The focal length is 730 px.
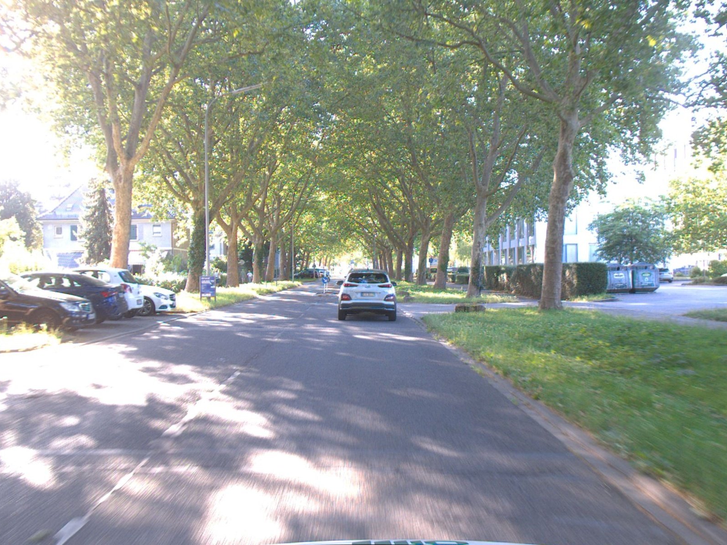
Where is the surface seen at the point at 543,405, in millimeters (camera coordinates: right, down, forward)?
(2098, 1482, 8553)

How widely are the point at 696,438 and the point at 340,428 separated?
10.5 feet

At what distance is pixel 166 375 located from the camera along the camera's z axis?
35.6 ft

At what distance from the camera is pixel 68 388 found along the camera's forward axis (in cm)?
959

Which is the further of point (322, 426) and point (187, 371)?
point (187, 371)

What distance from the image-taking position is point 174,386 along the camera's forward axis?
9.91m

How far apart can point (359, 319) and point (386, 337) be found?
21.0 feet

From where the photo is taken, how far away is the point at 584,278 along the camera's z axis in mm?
36491

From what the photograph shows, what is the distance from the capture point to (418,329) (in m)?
19.5

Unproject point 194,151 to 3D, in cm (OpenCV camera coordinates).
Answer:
(-975, -663, 4236)

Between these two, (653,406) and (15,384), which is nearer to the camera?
(653,406)

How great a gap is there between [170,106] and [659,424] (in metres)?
28.2

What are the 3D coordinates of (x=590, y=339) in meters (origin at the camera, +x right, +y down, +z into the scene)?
(4.05, 1.15, 13.10)

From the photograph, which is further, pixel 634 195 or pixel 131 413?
pixel 634 195

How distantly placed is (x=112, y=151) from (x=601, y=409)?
2489cm

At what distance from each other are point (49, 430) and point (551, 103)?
1929 cm

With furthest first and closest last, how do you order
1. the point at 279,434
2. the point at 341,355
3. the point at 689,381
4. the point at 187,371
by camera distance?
the point at 341,355
the point at 187,371
the point at 689,381
the point at 279,434

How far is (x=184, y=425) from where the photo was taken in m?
7.37

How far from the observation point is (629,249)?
70399mm

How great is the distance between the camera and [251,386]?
9748mm

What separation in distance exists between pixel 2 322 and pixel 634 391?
1218cm

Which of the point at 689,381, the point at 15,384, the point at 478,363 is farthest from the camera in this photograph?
the point at 478,363

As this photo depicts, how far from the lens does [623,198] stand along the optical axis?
71967mm
